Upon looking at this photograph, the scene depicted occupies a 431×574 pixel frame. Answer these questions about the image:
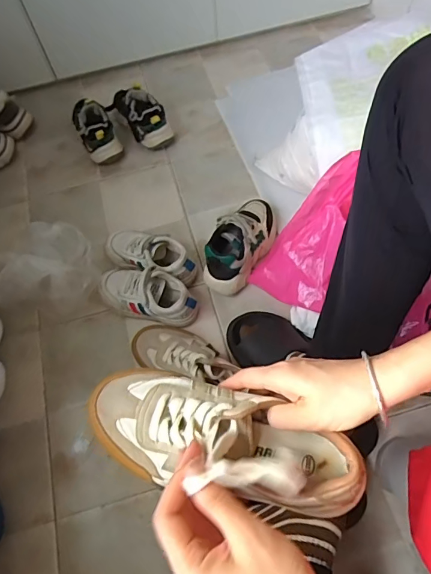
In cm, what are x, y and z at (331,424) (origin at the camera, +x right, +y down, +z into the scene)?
(8.1, 9.6, 28.9)

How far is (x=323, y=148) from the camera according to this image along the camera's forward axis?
0.598 m

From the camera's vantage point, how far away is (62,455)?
626mm

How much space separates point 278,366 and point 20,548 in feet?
1.592

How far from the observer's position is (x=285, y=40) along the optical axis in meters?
0.966

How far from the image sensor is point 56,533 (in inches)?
22.30

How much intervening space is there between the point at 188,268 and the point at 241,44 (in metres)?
0.610

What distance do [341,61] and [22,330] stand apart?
69.8cm

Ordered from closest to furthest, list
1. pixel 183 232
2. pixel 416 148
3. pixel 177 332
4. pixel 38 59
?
pixel 416 148 → pixel 177 332 → pixel 183 232 → pixel 38 59

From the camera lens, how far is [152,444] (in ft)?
1.092

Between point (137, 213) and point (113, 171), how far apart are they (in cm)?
12.3

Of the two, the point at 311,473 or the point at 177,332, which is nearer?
the point at 311,473

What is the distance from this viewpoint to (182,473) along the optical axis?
265mm

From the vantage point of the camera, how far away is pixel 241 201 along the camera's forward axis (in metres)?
0.804

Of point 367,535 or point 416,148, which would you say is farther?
point 367,535

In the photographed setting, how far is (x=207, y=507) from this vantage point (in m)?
0.250

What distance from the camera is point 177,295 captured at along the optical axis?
0.696m

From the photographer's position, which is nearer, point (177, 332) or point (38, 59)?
point (177, 332)

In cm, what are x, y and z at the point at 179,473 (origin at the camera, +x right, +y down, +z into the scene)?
(-2.3, 12.0, 26.7)

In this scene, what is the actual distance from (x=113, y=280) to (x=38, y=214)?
0.791 feet

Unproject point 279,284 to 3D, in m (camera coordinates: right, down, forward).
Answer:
(0.103, -0.003, 0.665)

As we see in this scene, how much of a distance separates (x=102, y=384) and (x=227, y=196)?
52.9 centimetres

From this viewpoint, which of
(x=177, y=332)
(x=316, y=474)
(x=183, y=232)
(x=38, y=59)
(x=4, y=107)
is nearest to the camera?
(x=316, y=474)
